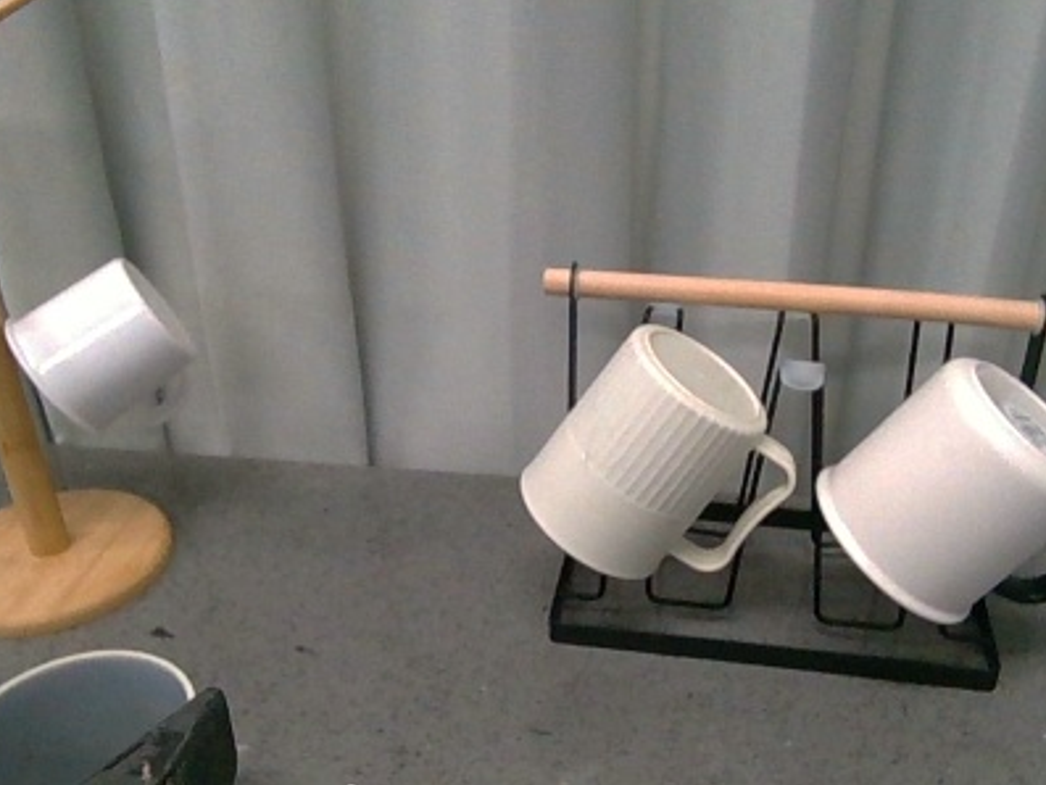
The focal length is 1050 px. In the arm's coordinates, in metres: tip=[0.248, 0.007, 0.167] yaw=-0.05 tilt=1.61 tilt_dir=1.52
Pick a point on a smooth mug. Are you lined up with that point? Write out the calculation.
Smooth mug: at (72, 712)
Where the gripper would land if it went straight down: below the image
Error right in the image ≈ -0.197 m
Error up in the image ≈ 0.227 m
Image right, in the arm's axes = (cos(yaw), sin(yaw)) = (cos(-0.05), sin(-0.05)) = (0.999, -0.050)
Image up, in the arm's axes = (-sin(yaw), cos(yaw)) = (0.050, 0.999)
Move = error right × image right + error up × image up = -0.197 × (0.999, -0.050) + 0.227 × (0.050, 0.999) = (-0.185, 0.237) m
New position = tip + move = (0.248, 0.007) + (-0.185, 0.237) = (0.063, 0.244) m
Distance to move = √((-0.185)² + 0.237²) = 0.301 m
Lined up (within 0.02 m)? 0.301 ≥ 0.02, so no
